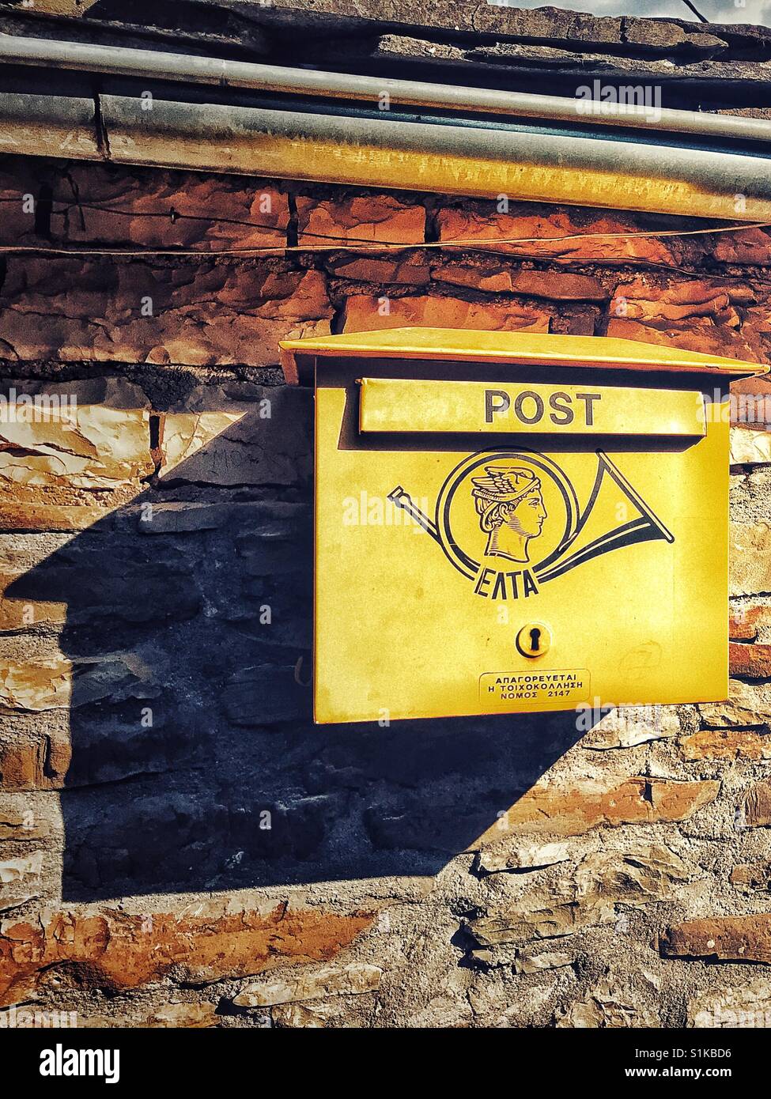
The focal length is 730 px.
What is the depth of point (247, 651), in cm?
76.9
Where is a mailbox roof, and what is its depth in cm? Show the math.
Pixel: (509, 351)
Opposite edges: (278, 344), (767, 367)
Span in pixels = sqrt((767 - 278)^2 + (367 - 344)^2) = 490 px
Actual span ≈ 41.7 cm
Depth = focal length * actual span / span in pixels = 730 * 41.7 / 490 = 62.1 cm
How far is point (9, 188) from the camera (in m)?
0.714
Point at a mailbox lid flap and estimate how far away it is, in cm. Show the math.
Pixel: (527, 408)
Opposite edges: (359, 405), (705, 417)
Span in pixels = sqrt((705 - 359)^2 + (417 - 405)^2) = 346 px
Actual span ≈ 29.4 cm
Depth = focal length * actual span / span in pixels = 730 * 29.4 / 346 = 62.0 cm
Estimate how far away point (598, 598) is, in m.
0.649
